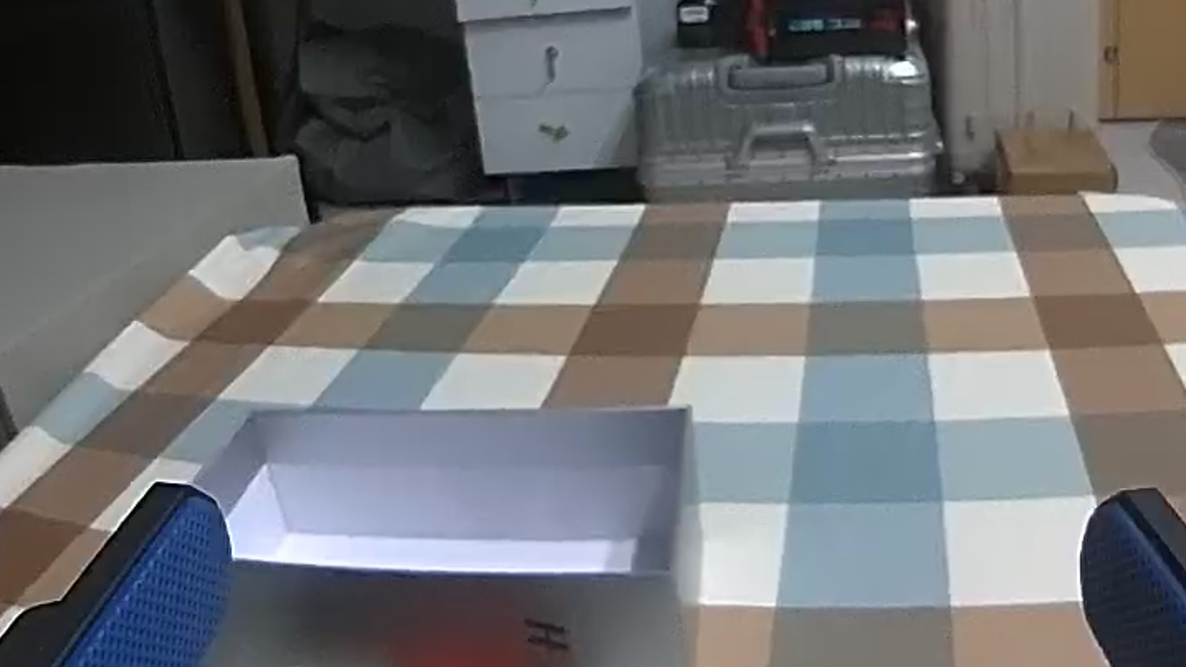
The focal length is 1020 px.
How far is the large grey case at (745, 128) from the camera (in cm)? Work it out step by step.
Real size ≈ 46.4 cm
Opposite edges: (642, 133), (935, 120)
Apparent size = sqrt((935 - 642)^2 + (133 - 120)^2) = 293 px
Depth = focal length * real size / apparent size = 1020 * 46.4 / 293 = 161.5 cm
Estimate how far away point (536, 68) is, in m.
1.881
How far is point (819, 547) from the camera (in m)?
0.376
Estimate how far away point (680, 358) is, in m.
0.530
